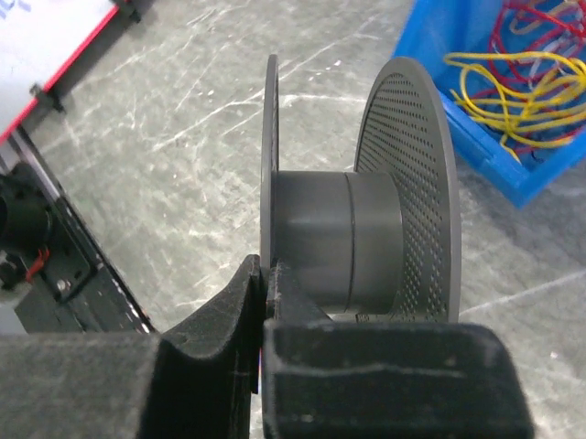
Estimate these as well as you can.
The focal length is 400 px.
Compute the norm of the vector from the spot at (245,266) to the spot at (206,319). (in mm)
Around 45 millimeters.

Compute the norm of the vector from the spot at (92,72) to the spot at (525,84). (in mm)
Around 495 millimeters.

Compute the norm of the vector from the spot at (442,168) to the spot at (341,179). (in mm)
Around 61 millimeters.

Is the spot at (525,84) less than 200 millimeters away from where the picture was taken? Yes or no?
no

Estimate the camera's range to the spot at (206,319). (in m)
Estimated at 0.087 meters.

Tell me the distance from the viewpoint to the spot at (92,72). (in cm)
Depth: 50.8 centimeters.

